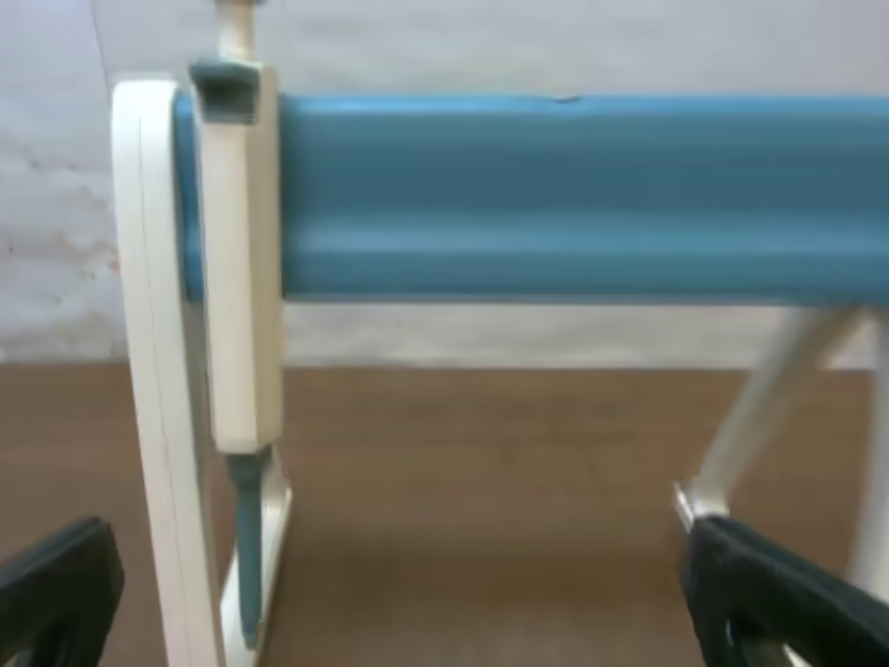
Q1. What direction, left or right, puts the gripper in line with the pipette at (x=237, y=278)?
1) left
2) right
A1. 1

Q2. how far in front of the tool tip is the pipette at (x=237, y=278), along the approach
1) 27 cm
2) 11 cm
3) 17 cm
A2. 2

